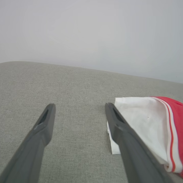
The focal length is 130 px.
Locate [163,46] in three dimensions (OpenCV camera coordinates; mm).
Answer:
(331, -208, 591)

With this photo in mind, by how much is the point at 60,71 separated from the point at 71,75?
0.042 m

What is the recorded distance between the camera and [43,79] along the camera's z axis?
354 millimetres

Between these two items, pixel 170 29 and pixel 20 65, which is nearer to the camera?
pixel 20 65

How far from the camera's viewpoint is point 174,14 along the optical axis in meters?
0.510

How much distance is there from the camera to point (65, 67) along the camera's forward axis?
43.4 centimetres

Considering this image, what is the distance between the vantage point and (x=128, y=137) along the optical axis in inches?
2.77

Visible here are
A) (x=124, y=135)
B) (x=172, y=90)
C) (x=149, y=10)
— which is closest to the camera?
(x=124, y=135)

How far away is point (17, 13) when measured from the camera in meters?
0.455

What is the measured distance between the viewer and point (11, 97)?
0.919ft

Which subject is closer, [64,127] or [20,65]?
[64,127]

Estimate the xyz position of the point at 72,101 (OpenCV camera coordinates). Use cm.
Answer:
(-4.5, 2.4, 29.4)

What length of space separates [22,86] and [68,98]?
13.0cm

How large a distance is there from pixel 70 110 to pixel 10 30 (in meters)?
0.478

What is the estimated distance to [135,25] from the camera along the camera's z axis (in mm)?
524

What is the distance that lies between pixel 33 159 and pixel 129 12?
22.78 inches

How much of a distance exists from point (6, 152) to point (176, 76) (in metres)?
0.807

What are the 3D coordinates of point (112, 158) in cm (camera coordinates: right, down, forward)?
(3.5, 11.1, 21.4)

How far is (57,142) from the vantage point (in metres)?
0.214

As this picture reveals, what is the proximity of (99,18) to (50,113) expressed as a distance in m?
0.515

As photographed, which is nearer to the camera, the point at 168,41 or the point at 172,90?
the point at 172,90

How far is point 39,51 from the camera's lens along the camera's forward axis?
0.561 m

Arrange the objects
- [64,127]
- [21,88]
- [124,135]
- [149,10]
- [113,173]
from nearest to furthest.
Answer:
[124,135] < [113,173] < [64,127] < [21,88] < [149,10]
